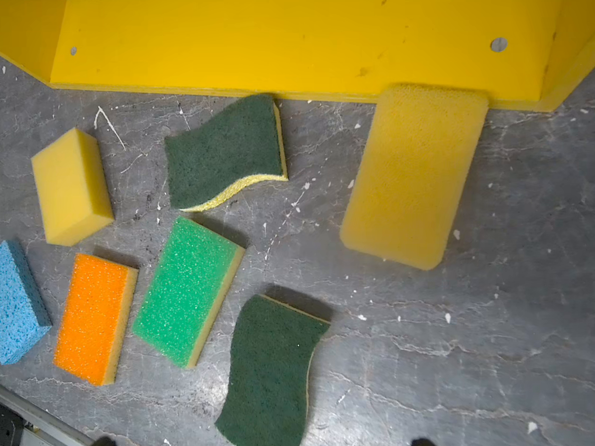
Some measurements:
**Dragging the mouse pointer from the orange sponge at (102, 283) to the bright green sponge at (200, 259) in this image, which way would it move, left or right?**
Right

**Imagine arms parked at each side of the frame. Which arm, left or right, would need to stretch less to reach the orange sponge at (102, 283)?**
Left

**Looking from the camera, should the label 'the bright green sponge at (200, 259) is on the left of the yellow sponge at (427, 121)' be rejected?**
No

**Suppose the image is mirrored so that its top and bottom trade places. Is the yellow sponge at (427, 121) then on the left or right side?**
Right

